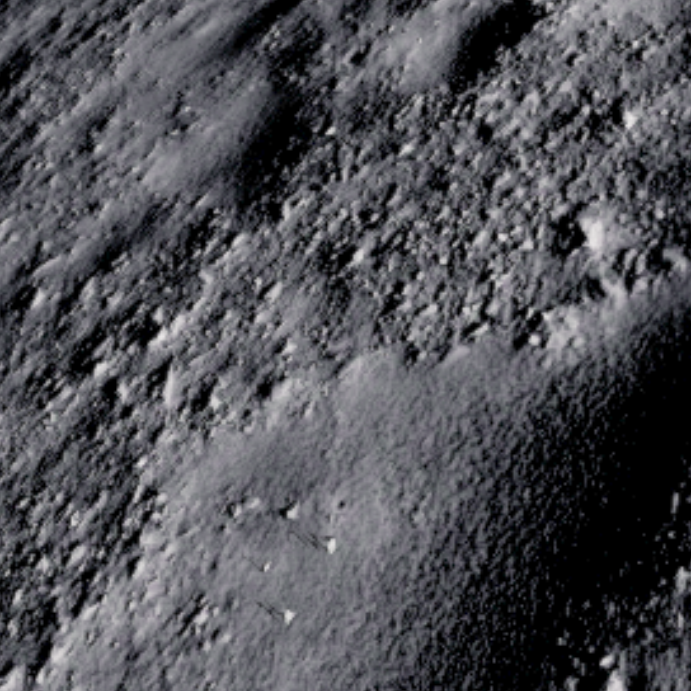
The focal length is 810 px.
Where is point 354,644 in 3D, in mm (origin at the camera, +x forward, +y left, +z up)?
(2154, -9, -740)

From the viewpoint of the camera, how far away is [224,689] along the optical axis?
2.23 metres

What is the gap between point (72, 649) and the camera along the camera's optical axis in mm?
2520

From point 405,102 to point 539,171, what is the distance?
0.93 meters

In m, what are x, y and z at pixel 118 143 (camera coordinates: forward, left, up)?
(4.77, 1.40, 1.25)

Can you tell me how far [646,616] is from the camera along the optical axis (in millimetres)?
1915

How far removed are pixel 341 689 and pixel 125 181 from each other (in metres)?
3.14

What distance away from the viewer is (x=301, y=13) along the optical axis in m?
4.81

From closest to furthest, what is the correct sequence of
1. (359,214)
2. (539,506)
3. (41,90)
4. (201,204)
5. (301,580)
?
(539,506)
(301,580)
(359,214)
(201,204)
(41,90)

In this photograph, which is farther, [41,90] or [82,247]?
[41,90]

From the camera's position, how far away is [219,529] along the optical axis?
2.56 metres

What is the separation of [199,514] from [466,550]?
90cm

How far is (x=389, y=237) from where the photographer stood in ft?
10.2

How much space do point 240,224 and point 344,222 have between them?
1.87ft

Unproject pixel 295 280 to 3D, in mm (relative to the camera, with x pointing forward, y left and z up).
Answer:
(3174, 207, 266)

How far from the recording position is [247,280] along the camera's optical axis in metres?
3.31

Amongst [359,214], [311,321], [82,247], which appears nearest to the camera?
[311,321]

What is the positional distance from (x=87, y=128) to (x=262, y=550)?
12.1 ft

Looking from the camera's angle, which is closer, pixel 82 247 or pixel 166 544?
pixel 166 544

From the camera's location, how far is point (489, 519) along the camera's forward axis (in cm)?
221

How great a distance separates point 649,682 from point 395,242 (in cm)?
170

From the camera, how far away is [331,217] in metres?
3.34

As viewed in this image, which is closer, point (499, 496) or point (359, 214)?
point (499, 496)
